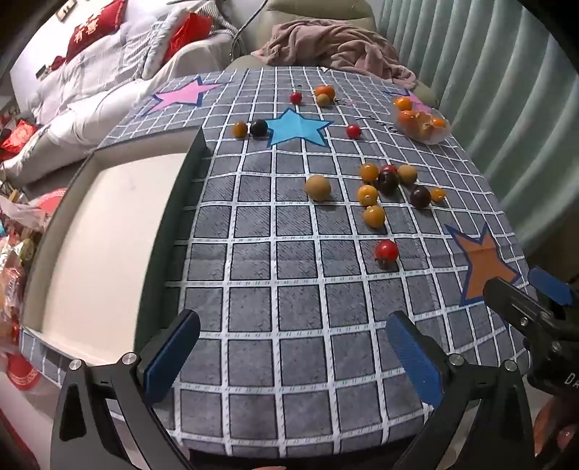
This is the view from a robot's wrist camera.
I need to know which is nearer the camera, the spot at pixel (434, 312) or the spot at pixel (219, 335).
spot at pixel (219, 335)
which one is more distant the spot at pixel (357, 95) or the spot at pixel (112, 191)
spot at pixel (357, 95)
How much farther off is the spot at pixel (235, 206) than the spot at pixel (325, 377) (mm)?
65
distance camera the spot at pixel (476, 310)
(in mm)
183
Distance, the spot at pixel (434, 312) to the spot at pixel (112, 191) (mm)?
388
distance from the spot at pixel (476, 310) to the spot at pixel (325, 377) (mm)?
192
So how far is the spot at pixel (357, 95) from the spot at pixel (219, 335) (mm)?
508
